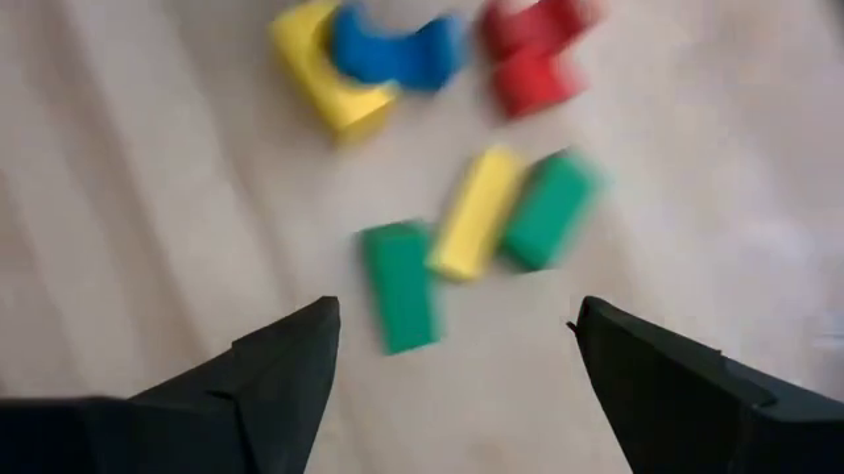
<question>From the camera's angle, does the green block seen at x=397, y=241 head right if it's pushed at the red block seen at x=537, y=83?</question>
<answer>Yes.</answer>
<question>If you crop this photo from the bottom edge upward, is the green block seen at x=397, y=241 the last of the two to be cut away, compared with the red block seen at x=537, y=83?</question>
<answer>No.</answer>
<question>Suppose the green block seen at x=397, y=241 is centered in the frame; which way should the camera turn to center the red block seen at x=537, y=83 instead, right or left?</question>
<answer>Right.</answer>
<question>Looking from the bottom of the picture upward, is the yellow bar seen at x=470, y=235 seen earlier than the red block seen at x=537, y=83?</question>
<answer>Yes.</answer>
